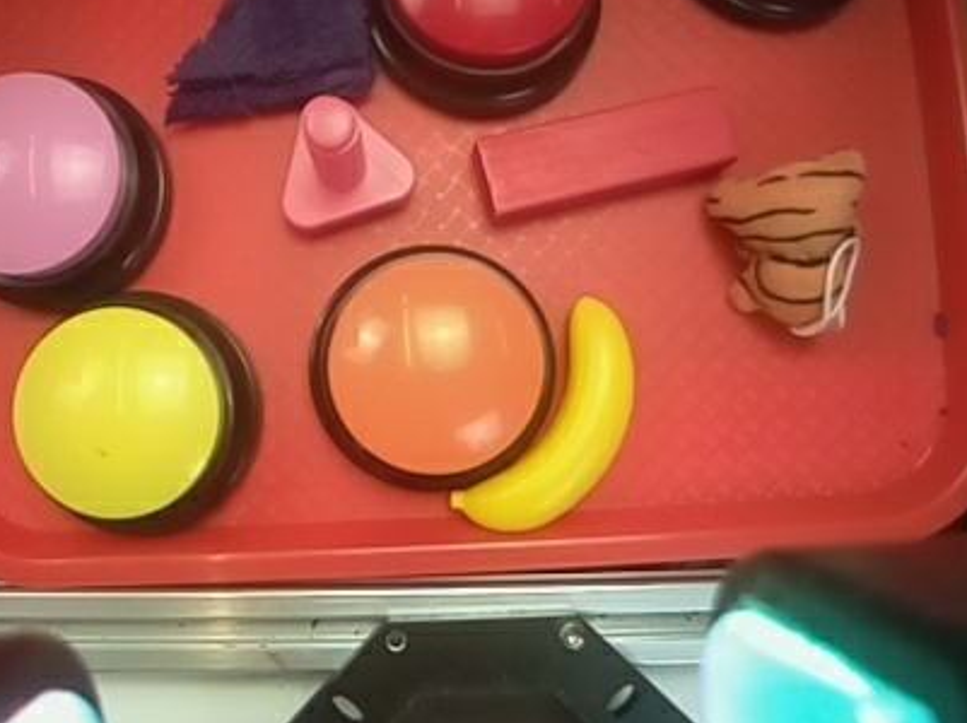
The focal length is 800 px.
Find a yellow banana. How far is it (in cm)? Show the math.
Position in the image: (563, 430)
Endpoints: (497, 532), (626, 334)
Apparent span = √((626 - 497)² + (532 - 334)²) = 236 px
Physical span ≈ 8.3 cm
Depth = focal length × physical span / apparent span = 800 × 8.3 / 236 = 28.1 cm
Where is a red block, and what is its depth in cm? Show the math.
Position in the image: (608, 155)
Endpoints: (482, 182), (729, 127)
Apparent span = √((729 - 482)² + (182 - 127)²) = 253 px
Physical span ≈ 9.3 cm
Depth = focal length × physical span / apparent span = 800 × 9.3 / 253 = 29.4 cm
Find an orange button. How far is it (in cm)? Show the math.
Position in the image: (435, 365)
Endpoints: (314, 368), (553, 368)
Apparent span = 553 - 314 = 239 px
Physical span ≈ 8.0 cm
Depth = focal length × physical span / apparent span = 800 × 8.0 / 239 = 26.8 cm
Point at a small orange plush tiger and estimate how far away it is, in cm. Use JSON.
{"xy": [792, 237], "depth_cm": 26.3}
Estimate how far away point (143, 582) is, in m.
0.283
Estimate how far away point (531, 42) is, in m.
0.266
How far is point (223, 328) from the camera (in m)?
0.285
